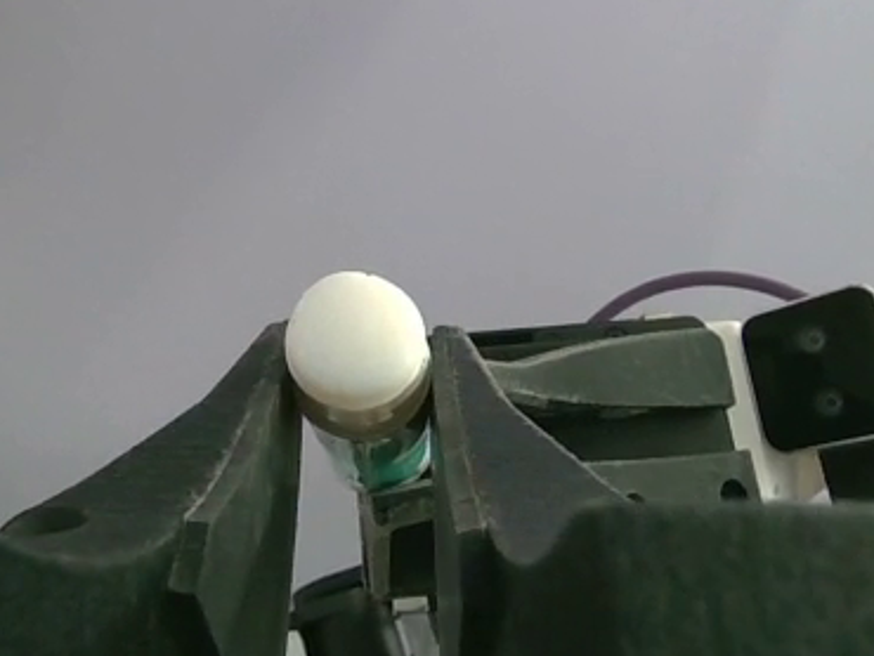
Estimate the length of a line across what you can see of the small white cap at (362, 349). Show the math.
True size ≈ 2.0 cm
Opposite edges: (293, 378), (424, 324)
Size in the image = √((424 - 293)² + (378 - 324)²) = 142 px
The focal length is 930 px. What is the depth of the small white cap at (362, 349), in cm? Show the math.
Depth = focal length × true size / size in the image = 930 × 2.0 / 142 = 13.1 cm
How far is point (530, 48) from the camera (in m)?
0.79
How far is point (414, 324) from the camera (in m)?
0.13
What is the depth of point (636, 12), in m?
0.79
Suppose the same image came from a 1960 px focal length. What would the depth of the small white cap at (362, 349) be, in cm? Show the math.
Depth = focal length × true size / size in the image = 1960 × 2.0 / 142 = 27.6 cm
